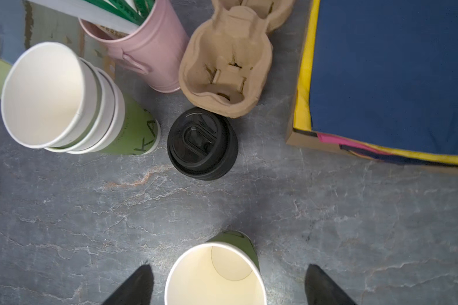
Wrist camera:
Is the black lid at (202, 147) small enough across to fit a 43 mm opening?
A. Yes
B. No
B
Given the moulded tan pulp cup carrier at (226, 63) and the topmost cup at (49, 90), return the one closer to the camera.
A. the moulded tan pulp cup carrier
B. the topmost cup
B
